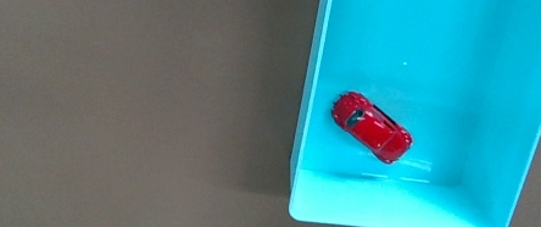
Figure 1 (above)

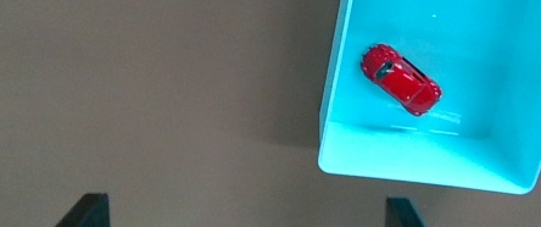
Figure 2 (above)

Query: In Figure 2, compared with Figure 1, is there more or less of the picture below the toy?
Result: more
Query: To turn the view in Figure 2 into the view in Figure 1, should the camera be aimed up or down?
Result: up
